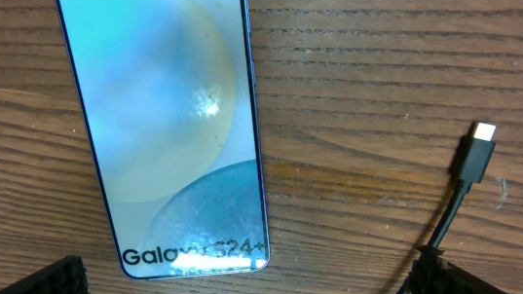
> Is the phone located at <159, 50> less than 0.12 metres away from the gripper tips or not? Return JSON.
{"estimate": true}
